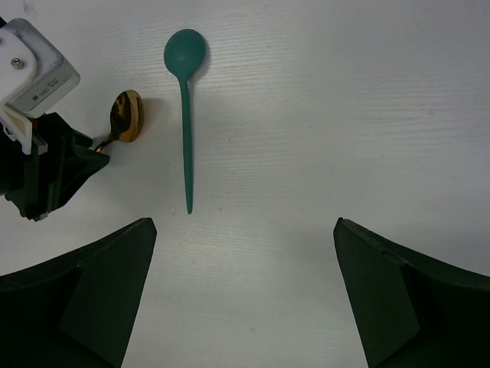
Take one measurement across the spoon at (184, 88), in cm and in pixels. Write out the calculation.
Physical span ≈ 14.2 cm
Edge pixels: (184, 29), (184, 182)
Span in pixels = 182 − 29 = 153 px
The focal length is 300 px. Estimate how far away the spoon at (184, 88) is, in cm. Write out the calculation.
Depth = focal length × physical span / span in pixels = 300 × 14.2 / 153 = 27.8 cm
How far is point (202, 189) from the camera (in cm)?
30.1
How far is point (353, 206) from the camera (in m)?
0.261
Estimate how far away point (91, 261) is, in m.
0.091
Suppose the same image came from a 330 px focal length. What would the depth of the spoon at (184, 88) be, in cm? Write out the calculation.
Depth = focal length × physical span / span in pixels = 330 × 14.2 / 153 = 30.6 cm
